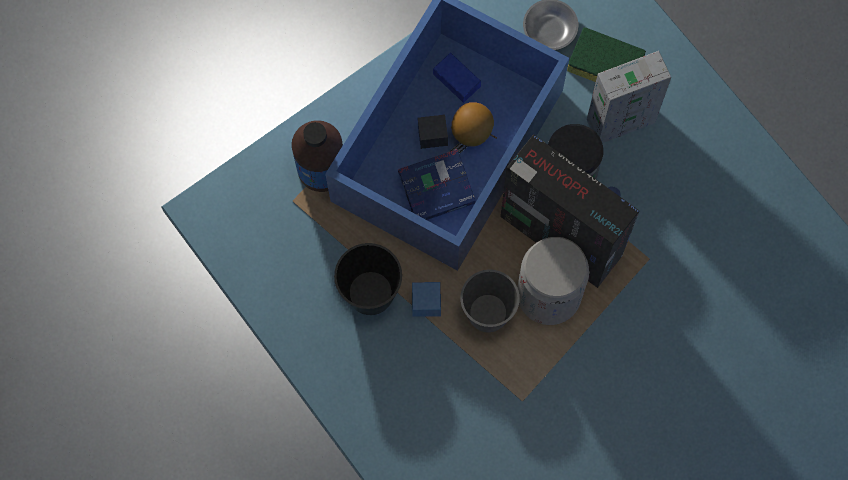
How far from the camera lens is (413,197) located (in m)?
2.324

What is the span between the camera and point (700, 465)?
226.0 centimetres

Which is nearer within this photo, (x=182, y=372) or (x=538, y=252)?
(x=538, y=252)

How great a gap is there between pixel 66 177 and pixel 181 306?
0.342 m

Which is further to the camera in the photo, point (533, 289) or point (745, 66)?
point (745, 66)

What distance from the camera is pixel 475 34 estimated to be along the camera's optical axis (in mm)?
2362

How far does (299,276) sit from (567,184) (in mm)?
414

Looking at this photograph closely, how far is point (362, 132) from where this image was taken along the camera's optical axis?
227.8cm

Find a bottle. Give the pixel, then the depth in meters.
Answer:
[315, 152], 2.253 meters

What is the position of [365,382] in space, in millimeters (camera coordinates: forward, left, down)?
(2294, 78, 190)

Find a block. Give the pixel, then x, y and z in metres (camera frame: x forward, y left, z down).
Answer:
[432,131], at (2.350, -0.012, -0.148)

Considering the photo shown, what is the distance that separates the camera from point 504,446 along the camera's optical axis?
226.9 centimetres

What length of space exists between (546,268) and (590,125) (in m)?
0.287

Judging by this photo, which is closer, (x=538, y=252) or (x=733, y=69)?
(x=538, y=252)

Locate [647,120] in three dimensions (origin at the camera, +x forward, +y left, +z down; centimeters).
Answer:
(236.7, -30.7, -16.4)

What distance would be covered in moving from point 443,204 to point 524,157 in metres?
0.204

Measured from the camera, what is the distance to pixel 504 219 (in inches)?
92.57

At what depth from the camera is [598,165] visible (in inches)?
89.08

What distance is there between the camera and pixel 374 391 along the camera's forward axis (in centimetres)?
229.1
